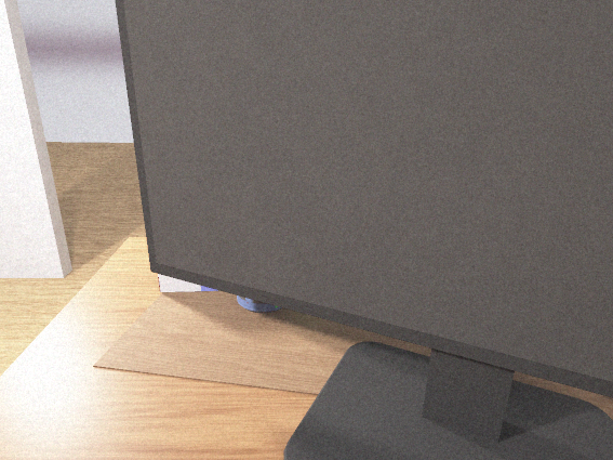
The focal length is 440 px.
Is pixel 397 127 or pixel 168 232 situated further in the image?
pixel 168 232

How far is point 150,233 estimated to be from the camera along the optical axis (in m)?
0.387

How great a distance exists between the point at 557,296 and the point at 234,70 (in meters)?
0.249

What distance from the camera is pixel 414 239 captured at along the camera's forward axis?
0.281m

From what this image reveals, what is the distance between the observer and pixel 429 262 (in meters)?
0.281

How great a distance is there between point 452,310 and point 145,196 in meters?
0.263

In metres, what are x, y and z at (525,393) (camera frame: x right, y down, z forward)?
(0.183, 0.136, 0.360)

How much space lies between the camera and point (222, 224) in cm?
34.7

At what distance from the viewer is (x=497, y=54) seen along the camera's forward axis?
0.227 meters

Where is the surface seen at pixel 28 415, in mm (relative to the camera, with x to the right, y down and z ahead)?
(-221, 147, 349)

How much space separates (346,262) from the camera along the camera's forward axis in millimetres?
308

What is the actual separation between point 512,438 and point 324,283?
17.8 cm

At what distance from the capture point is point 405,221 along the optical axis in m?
0.279

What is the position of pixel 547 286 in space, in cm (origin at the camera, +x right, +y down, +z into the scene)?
(14.1, 3.3, 25.4)

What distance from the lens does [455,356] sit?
30.6cm

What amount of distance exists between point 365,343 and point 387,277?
0.146m

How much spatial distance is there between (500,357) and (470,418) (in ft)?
0.214

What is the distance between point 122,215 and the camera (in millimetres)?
2679

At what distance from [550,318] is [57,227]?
6.600 feet
